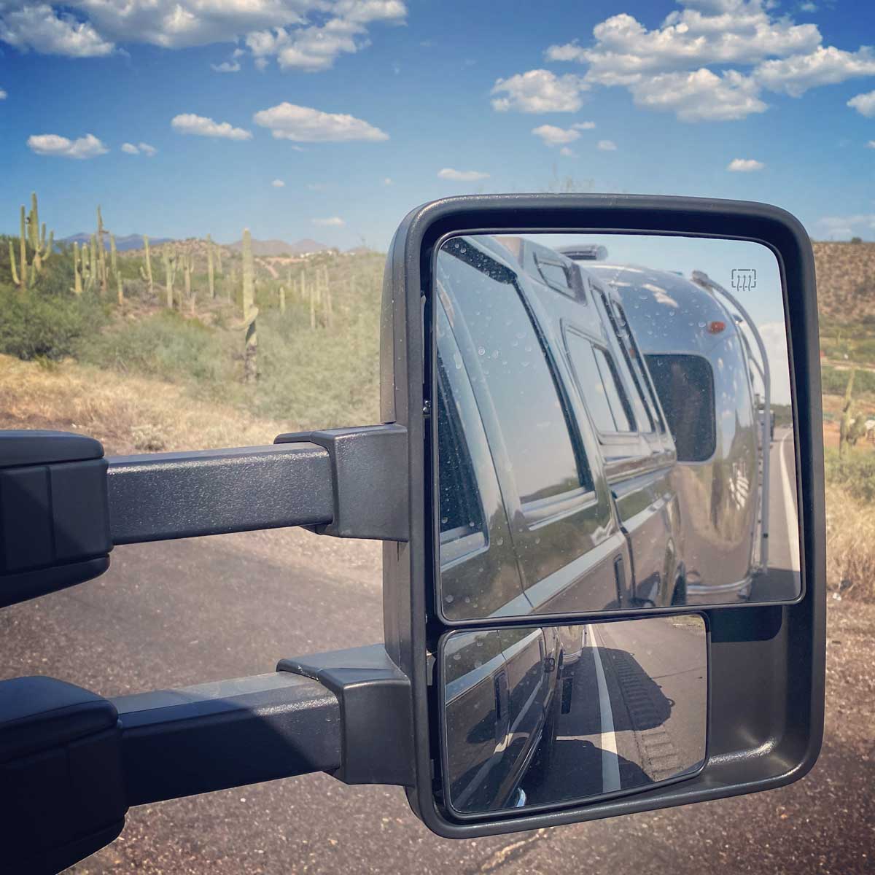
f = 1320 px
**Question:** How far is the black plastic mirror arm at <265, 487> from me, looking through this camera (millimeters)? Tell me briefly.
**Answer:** 726 mm from the camera.

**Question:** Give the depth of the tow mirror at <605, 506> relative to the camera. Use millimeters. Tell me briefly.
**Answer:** Roughly 850 mm.

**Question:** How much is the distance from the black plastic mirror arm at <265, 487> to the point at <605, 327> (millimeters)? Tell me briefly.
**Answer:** Just about 236 mm.

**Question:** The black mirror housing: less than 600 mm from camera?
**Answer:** no

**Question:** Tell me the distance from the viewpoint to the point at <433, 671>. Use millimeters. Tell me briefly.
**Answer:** Roughly 758 mm from the viewpoint.

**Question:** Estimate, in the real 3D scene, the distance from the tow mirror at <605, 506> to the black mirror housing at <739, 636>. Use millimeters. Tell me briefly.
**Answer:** Close to 118 mm.

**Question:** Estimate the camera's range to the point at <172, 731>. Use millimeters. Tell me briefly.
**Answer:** Its depth is about 739 mm.

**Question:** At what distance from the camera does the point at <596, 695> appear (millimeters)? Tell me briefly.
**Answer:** Looks like 796 mm.

